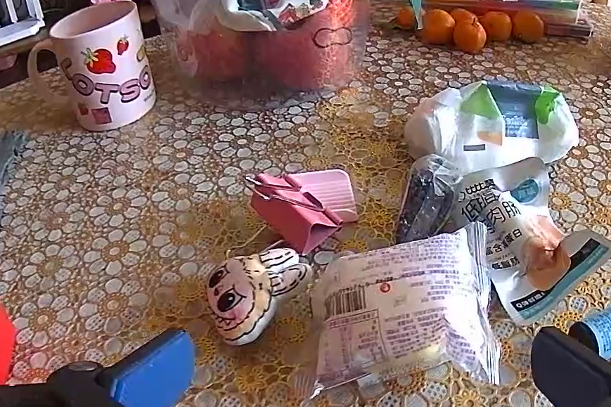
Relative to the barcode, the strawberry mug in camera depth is farther.
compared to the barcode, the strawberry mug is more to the left in this shot.
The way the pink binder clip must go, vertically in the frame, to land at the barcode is down.
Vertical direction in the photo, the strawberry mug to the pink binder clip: down.
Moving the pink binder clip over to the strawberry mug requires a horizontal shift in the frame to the left.
